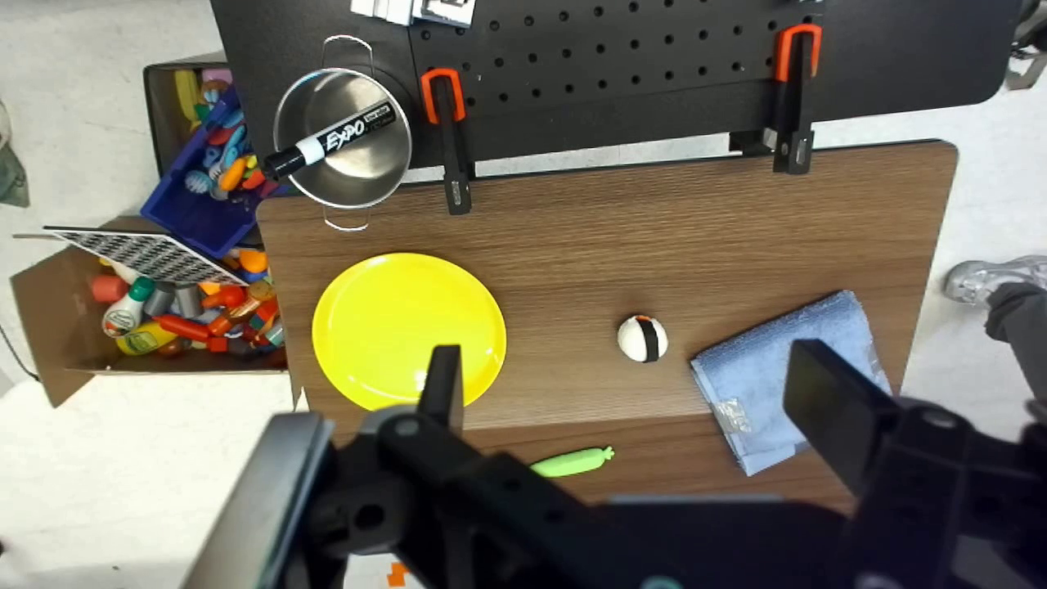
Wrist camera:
**Report the depth value at the yellow plate.**
58.4 cm

**To grasp the white ball, what opening width is needed?**
4.7 cm

**What's the z-distance of the white ball from the camera?**
57.6 cm

